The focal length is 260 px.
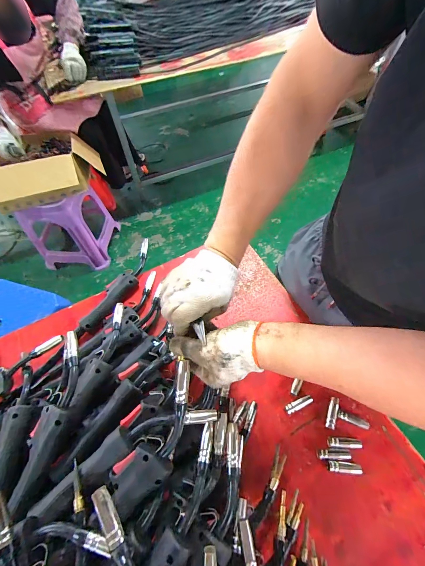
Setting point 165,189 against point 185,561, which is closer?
point 185,561

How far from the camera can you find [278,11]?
5.070 feet

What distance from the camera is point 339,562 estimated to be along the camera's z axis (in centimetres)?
37.6

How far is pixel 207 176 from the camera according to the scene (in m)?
1.831

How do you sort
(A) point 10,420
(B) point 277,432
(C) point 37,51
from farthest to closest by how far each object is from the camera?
(C) point 37,51 > (B) point 277,432 > (A) point 10,420

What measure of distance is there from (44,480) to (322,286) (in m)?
0.523

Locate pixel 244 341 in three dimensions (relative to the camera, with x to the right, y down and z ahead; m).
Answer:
(0.040, 0.073, 0.326)

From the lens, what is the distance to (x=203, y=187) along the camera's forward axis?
6.192 ft

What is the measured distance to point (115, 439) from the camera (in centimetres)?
35.1

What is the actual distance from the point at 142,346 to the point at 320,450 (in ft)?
1.187

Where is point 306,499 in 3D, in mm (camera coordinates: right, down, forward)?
(148, 342, 410)

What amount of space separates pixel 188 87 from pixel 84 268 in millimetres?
1869

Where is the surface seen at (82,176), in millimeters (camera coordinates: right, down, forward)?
(-598, -490, 1195)

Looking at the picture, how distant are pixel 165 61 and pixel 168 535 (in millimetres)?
1654

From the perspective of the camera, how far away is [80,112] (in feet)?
4.190

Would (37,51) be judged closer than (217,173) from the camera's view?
Yes

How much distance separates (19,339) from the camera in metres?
0.534

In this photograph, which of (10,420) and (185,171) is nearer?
(10,420)

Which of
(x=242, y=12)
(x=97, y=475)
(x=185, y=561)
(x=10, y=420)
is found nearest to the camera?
(x=185, y=561)

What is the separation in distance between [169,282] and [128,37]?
1420mm

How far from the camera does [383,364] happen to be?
25.3cm

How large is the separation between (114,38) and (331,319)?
1502mm

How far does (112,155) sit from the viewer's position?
5.178 feet
